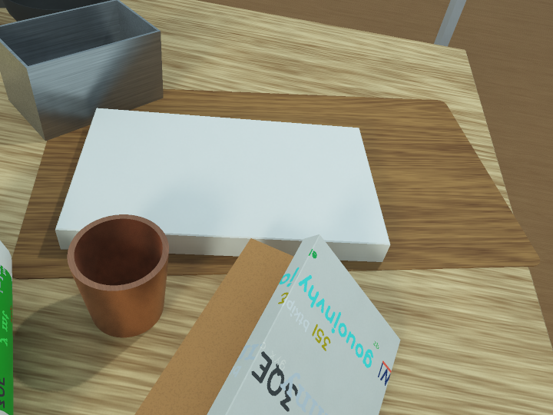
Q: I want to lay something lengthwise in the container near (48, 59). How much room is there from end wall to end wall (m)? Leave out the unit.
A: 0.11
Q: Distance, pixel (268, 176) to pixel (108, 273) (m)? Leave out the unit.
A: 0.14
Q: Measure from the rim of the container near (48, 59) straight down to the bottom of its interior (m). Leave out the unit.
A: 0.07
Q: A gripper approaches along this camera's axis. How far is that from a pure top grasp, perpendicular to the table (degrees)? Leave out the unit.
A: 44
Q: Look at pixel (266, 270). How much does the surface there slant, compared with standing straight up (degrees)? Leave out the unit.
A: 90
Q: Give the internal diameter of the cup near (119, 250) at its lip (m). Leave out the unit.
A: 0.05
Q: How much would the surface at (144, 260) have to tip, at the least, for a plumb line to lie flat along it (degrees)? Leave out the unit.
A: 5
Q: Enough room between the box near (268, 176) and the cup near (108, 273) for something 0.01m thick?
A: Yes
